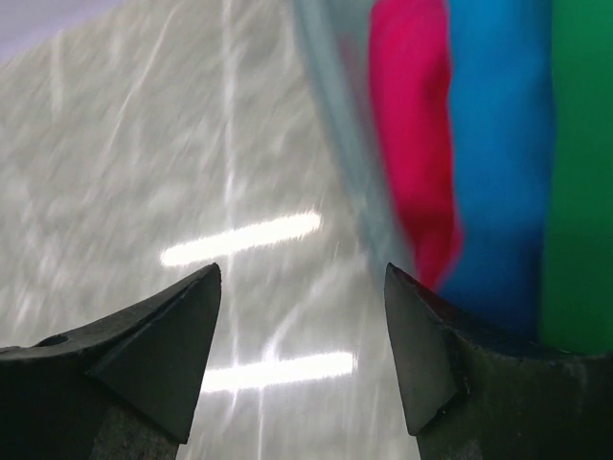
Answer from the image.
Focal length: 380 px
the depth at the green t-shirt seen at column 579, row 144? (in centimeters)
It's about 9.7 cm away.
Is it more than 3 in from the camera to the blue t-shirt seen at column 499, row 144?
Yes
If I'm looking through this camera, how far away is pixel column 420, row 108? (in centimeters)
Estimated at 15.4 cm.
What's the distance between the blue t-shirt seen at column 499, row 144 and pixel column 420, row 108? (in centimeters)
About 4.6 cm apart.
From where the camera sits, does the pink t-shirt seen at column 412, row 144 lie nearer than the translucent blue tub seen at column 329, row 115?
Yes
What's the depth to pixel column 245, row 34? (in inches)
Pixel column 245, row 34 sits about 9.7 in away.
